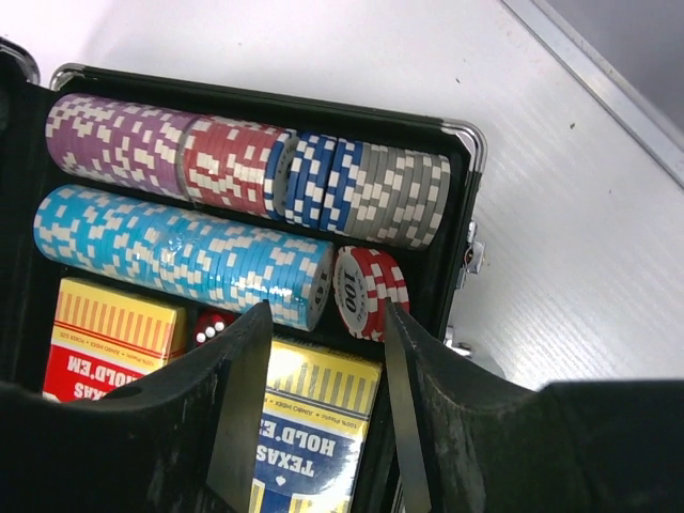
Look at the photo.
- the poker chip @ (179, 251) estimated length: 5.5 inches
